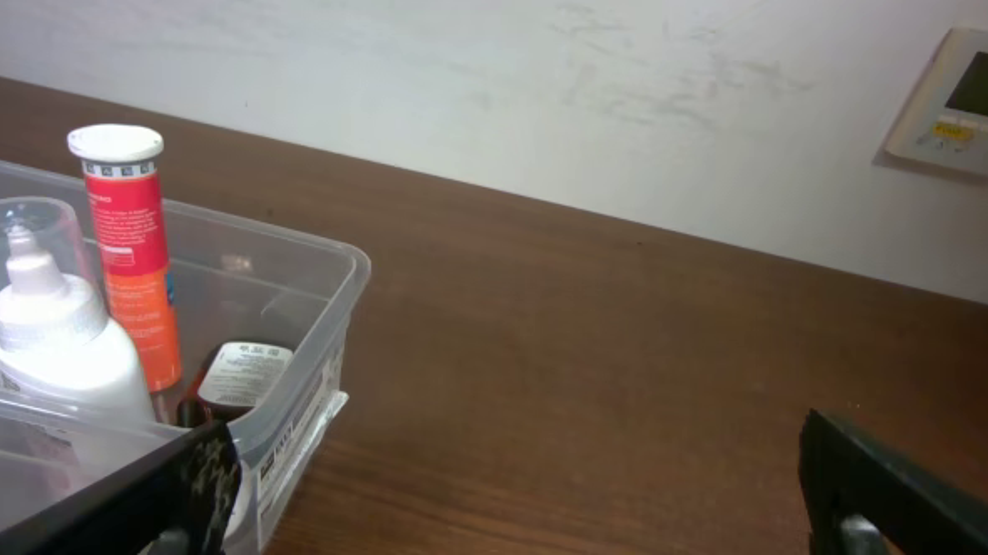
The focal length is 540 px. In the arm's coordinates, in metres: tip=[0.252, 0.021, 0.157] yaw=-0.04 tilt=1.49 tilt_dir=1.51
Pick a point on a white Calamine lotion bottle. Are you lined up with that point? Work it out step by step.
White Calamine lotion bottle: pixel (61, 346)
Going straight down, the gripper lands: below the picture
Error right in the picture ≈ -0.132 m
Error up in the picture ≈ 0.070 m
Picture right, in the arm's axes = (cos(yaw), sin(yaw)) = (cos(-0.04), sin(-0.04)) = (0.999, -0.040)
Picture up, in the arm's axes = (-sin(yaw), cos(yaw)) = (0.040, 0.999)
Move = error right * picture right + error up * picture up = -0.132 * (0.999, -0.040) + 0.070 * (0.040, 0.999) = (-0.129, 0.075) m
New position = tip + move = (0.252, 0.021) + (-0.129, 0.075) = (0.123, 0.096) m
Length of the move = sqrt((-0.129)^2 + 0.075^2) = 0.149 m
Lined up (within 0.02 m)? 0.149 >= 0.02, so no
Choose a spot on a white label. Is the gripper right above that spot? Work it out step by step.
White label: pixel (251, 363)
Going straight down, the gripper lands: below the picture
Error right in the picture ≈ -0.100 m
Error up in the picture ≈ 0.138 m
Picture right, in the arm's axes = (cos(yaw), sin(yaw)) = (cos(-0.04), sin(-0.04)) = (0.999, -0.040)
Picture up, in the arm's axes = (-sin(yaw), cos(yaw)) = (0.040, 0.999)
Move = error right * picture right + error up * picture up = -0.100 * (0.999, -0.040) + 0.138 * (0.040, 0.999) = (-0.094, 0.142) m
New position = tip + move = (0.252, 0.021) + (-0.094, 0.142) = (0.158, 0.163) m
Length of the move = sqrt((-0.094)^2 + 0.142^2) = 0.170 m
Lined up (within 0.02 m)? 0.170 >= 0.02, so no
